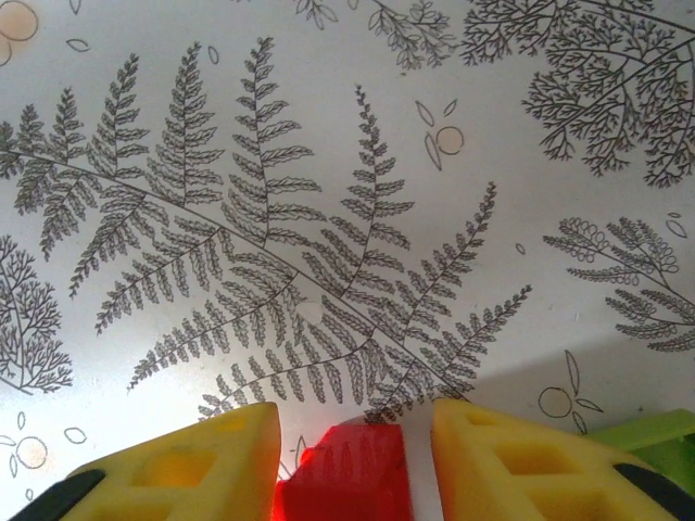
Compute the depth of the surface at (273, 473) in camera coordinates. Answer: 0.087 m
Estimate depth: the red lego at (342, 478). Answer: 0.085 m
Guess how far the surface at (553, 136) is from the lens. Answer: 0.109 m
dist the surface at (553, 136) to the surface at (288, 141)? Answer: 0.069 m
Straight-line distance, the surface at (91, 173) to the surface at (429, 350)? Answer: 0.105 m
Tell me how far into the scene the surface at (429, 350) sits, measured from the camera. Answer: 0.111 m
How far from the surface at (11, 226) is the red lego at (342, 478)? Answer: 0.114 m
